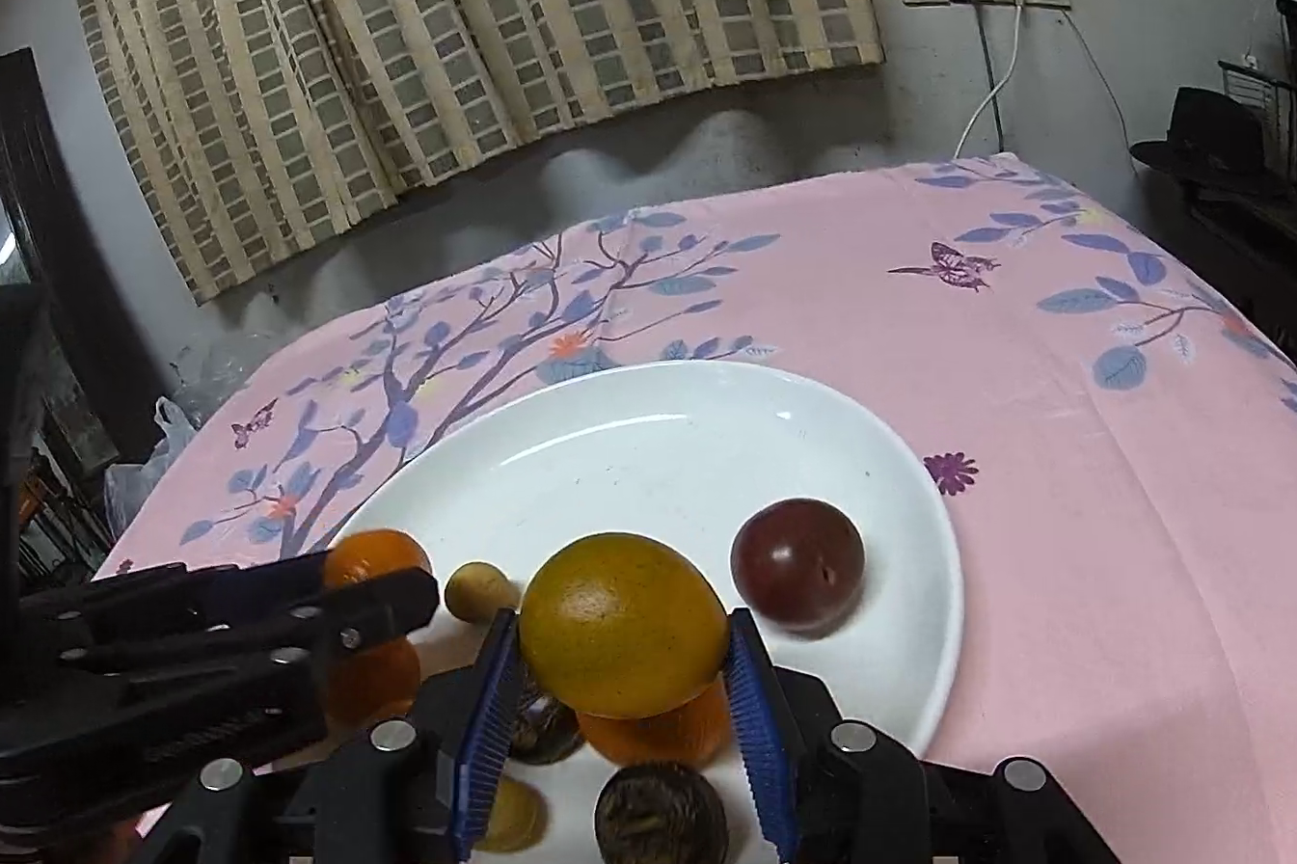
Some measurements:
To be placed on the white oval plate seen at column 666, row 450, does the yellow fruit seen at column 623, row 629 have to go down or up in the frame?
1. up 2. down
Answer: 1. up
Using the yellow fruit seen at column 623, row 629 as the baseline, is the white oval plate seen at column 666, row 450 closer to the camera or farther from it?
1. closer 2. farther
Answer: 2. farther
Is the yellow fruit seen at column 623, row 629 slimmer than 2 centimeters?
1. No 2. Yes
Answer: 1. No
